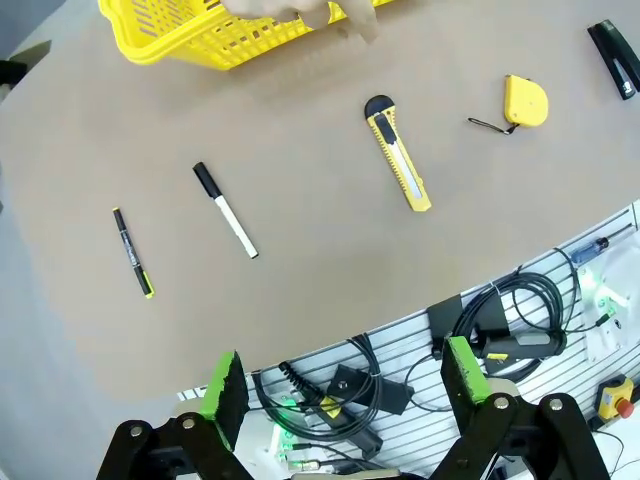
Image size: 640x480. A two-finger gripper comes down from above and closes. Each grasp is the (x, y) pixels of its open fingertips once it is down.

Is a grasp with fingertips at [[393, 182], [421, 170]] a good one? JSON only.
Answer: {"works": true}

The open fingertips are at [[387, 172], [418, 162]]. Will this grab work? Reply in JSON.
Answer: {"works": true}

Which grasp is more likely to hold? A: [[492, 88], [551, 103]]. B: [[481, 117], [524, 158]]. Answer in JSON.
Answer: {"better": "A", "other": "slips"}

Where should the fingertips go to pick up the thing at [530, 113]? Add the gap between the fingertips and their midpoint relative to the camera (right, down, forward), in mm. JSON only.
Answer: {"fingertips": [[496, 91], [541, 128]], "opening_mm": 77, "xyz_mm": [253, -167, 384]}

